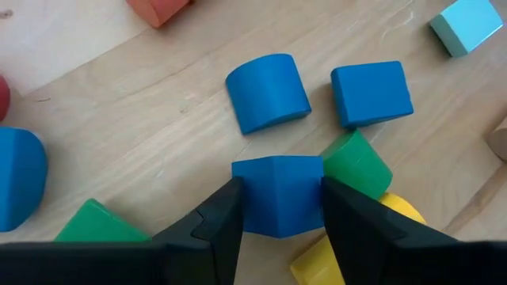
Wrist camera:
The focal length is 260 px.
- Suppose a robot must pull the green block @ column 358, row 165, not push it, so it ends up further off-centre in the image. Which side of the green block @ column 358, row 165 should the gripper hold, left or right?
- Right.
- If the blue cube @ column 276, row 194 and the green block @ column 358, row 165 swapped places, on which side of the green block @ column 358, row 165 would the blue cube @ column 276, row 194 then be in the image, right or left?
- Right.
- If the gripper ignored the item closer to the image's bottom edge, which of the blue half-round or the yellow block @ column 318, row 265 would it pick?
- The blue half-round.
